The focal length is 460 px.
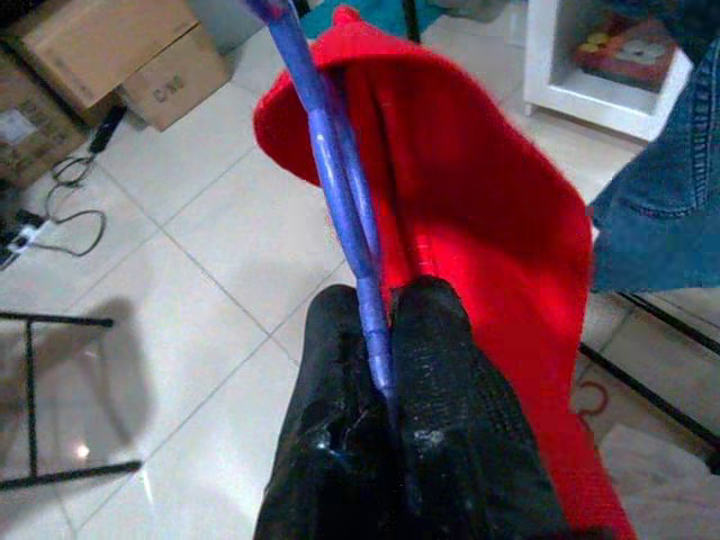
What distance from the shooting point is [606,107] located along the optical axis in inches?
36.12

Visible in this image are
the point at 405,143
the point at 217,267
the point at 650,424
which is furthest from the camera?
the point at 217,267

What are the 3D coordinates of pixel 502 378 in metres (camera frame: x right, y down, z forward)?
(0.020, 0.017, 0.066)

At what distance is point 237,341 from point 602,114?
90.4cm

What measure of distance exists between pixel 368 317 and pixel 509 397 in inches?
0.93

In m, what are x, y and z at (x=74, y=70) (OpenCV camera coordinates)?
(-0.769, -0.518, 1.195)

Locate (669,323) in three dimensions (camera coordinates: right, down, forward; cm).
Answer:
(54.1, 10.4, 79.7)

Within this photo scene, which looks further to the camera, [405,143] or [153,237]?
[153,237]

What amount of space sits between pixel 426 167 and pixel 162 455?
3.092 ft

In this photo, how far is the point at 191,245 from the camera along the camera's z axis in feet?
3.866

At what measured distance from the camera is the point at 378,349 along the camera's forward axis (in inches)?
2.71

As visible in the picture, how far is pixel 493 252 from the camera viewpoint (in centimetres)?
13.1

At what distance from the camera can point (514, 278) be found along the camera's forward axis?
0.431 feet

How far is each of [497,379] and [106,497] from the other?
103.5 cm

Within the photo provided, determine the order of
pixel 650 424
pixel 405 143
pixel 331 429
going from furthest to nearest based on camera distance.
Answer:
pixel 650 424
pixel 405 143
pixel 331 429

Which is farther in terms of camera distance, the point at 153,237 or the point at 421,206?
the point at 153,237

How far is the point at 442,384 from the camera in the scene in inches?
2.36

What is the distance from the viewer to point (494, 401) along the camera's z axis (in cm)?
6.1

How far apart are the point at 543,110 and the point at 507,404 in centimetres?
119.3

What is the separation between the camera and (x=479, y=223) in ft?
0.426

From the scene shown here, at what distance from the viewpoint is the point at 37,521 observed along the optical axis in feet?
2.839

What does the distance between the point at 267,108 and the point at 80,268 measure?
1.358m

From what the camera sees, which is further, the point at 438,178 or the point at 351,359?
the point at 438,178
